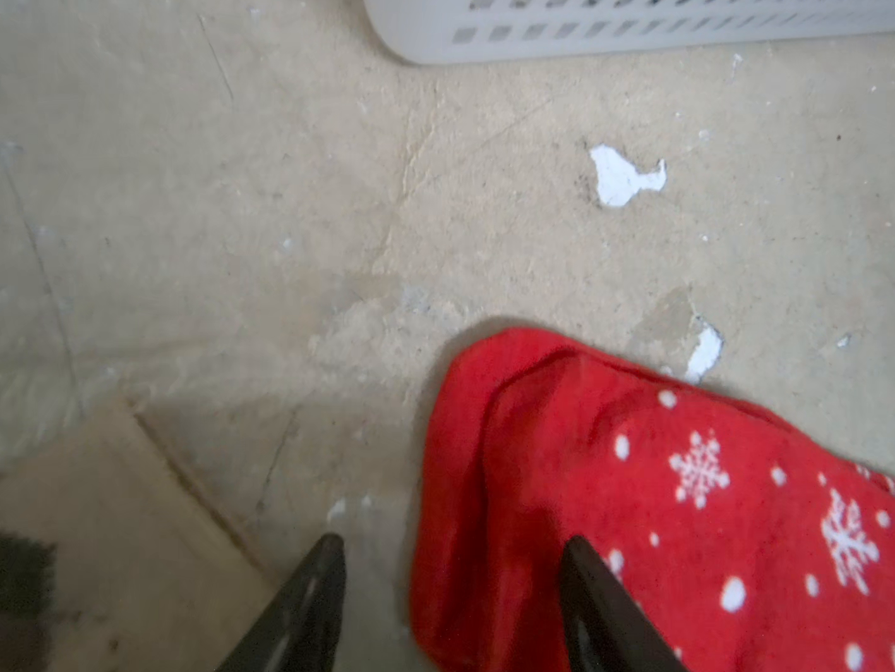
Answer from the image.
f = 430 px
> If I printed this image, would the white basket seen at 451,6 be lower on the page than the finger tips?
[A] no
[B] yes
A
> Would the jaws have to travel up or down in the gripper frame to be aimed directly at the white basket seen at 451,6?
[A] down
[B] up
B
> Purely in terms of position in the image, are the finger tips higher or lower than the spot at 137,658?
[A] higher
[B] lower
A
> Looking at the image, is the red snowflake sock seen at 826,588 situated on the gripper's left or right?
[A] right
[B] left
A
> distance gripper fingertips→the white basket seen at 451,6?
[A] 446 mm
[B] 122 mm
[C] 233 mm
B
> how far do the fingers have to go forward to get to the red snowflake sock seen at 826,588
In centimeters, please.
0.5 cm
